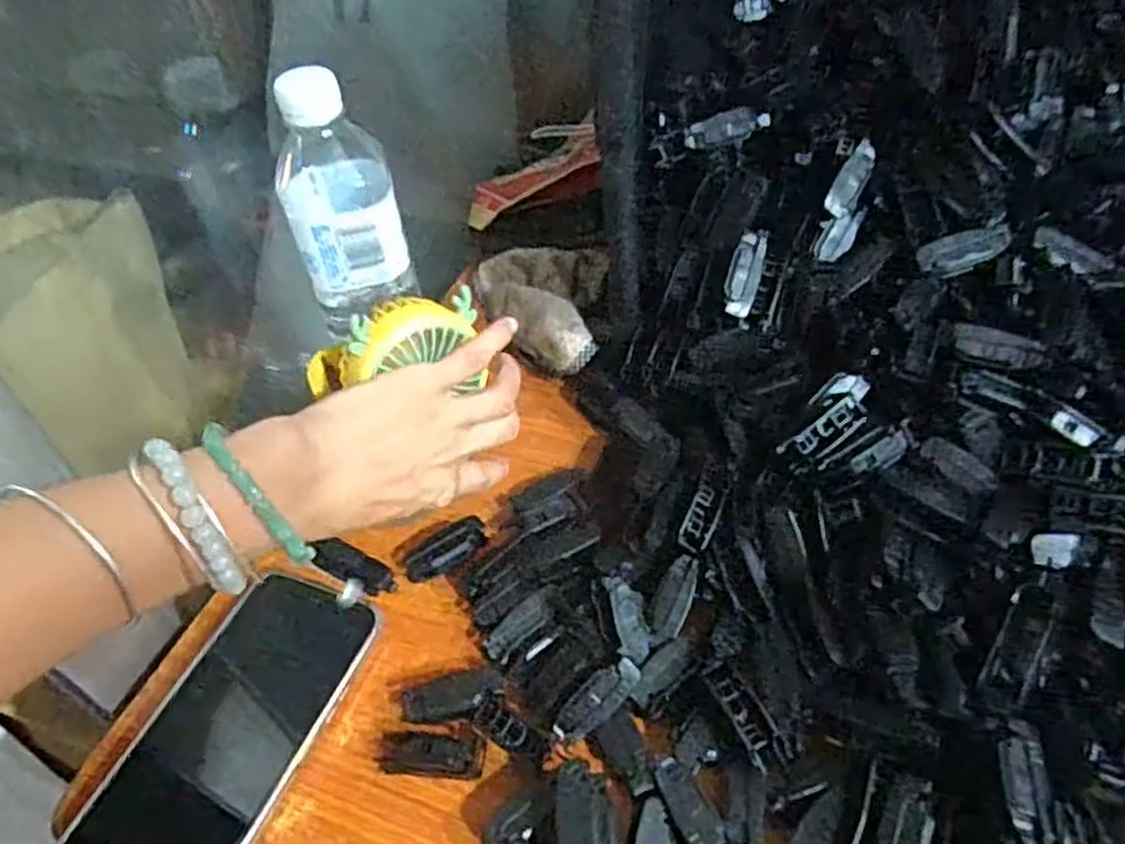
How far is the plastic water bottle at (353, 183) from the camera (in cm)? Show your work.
Endpoints: (289, 69), (380, 301)
True span: about 14.3 cm
Span in the image = sqrt((380 - 289)^2 + (301 - 69)^2) = 249 px
Focal length: about 790 px
Distance = focal length * true span / span in the image = 790 * 14.3 / 249 = 45.4 cm
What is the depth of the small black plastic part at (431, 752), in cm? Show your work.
Endpoints: (378, 750), (484, 756)
True span: about 4.9 cm
Span in the image = sqrt((484 - 378)^2 + (756 - 750)^2) = 106 px
Distance = focal length * true span / span in the image = 790 * 4.9 / 106 = 36.5 cm
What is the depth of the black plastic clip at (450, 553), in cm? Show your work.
Endpoints: (405, 574), (484, 525)
True span: about 5.2 cm
Span in the image = sqrt((484 - 405)^2 + (574 - 525)^2) = 93 px
Distance = focal length * true span / span in the image = 790 * 5.2 / 93 = 44.2 cm
